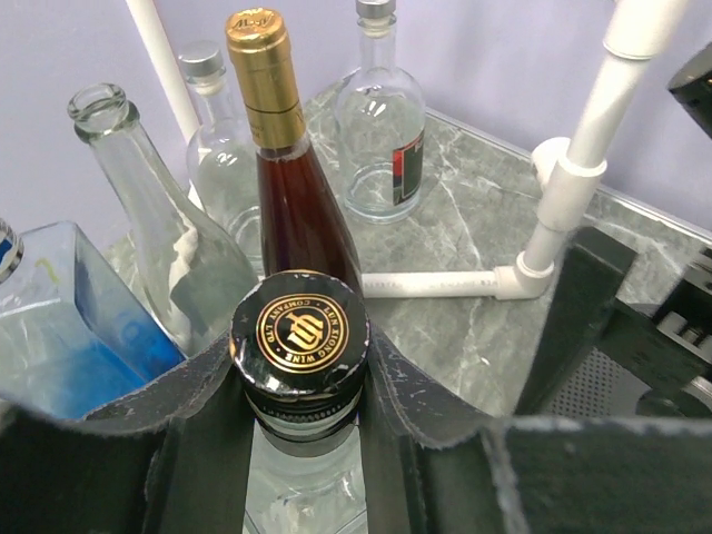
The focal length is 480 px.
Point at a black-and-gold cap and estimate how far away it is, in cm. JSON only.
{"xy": [302, 322], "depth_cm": 10.9}
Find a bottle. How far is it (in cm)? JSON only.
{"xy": [46, 334], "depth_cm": 20.3}
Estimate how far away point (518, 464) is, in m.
0.03
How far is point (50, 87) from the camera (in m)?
0.45
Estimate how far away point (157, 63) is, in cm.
49.8
